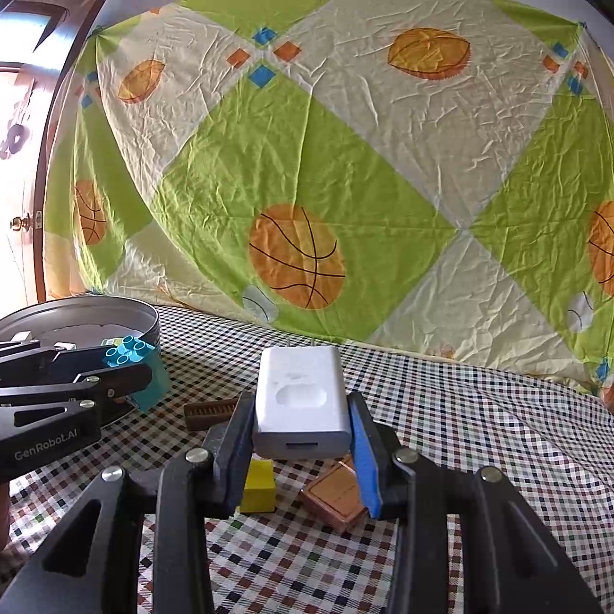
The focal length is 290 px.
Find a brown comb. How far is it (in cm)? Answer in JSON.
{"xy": [200, 416], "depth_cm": 24.1}
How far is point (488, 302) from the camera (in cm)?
36.5
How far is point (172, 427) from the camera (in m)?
0.238
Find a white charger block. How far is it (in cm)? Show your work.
Location: (302, 410)
Opposite edges: (255, 403), (346, 402)
Apparent size = √((346 − 255)² + (403 − 402)²) = 91 px
True size ≈ 3.5 cm
Distance from the camera = focal length × true size / apparent size = 290 × 3.5 / 91 = 11.2 cm
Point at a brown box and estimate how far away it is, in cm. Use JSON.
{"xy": [331, 497], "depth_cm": 16.9}
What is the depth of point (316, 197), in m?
0.388
